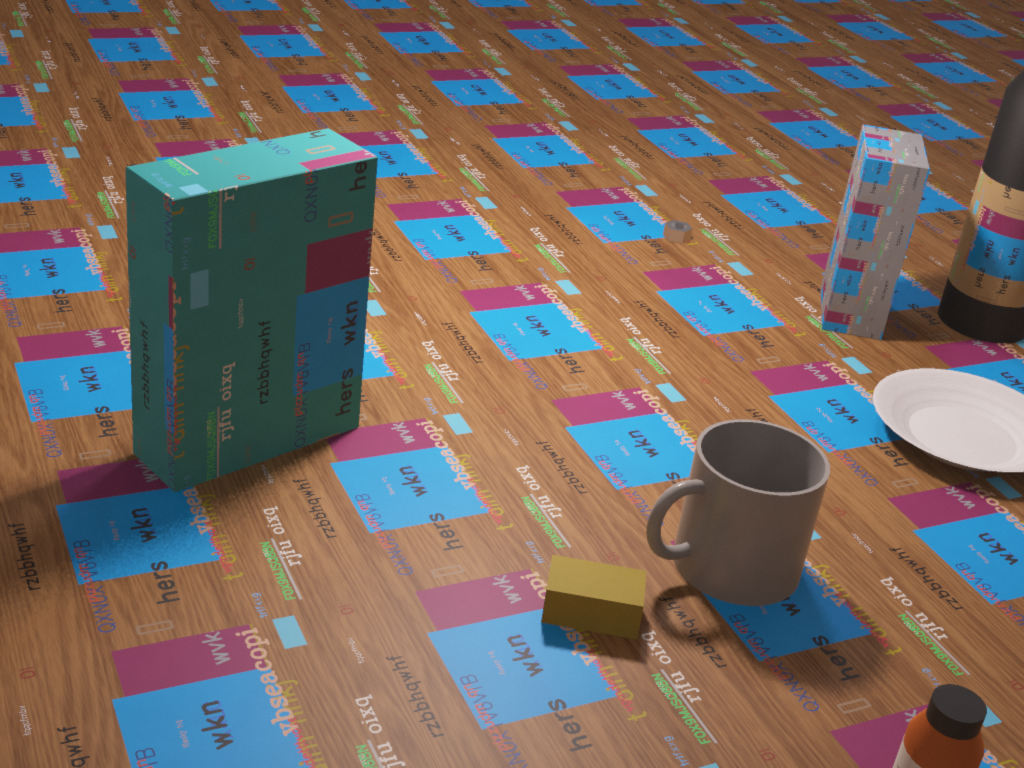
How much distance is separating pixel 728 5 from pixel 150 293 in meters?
1.599

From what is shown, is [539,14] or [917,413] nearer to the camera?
[917,413]

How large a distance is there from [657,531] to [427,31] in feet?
4.053

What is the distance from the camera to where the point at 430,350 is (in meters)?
1.217

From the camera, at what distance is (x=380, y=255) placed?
4.478 ft

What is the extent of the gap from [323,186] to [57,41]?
38.74 inches

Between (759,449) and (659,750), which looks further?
(759,449)

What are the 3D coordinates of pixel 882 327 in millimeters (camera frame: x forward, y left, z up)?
(1326, -351, 53)

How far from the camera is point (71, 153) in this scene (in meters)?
1.489

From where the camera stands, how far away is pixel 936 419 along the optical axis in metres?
1.208

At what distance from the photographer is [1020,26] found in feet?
7.923

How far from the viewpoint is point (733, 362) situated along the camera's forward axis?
1262mm

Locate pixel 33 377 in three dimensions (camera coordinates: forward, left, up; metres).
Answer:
(1.107, 0.378, 0.005)

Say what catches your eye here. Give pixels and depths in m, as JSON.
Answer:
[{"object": "nut", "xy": [677, 231], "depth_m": 1.466}, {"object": "box", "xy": [247, 301], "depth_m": 0.963}]

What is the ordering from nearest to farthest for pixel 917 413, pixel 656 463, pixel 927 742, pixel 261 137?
1. pixel 927 742
2. pixel 656 463
3. pixel 917 413
4. pixel 261 137

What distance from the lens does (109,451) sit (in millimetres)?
1034

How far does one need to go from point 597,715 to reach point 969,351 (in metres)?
0.656

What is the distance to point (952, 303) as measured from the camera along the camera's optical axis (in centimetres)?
136.6
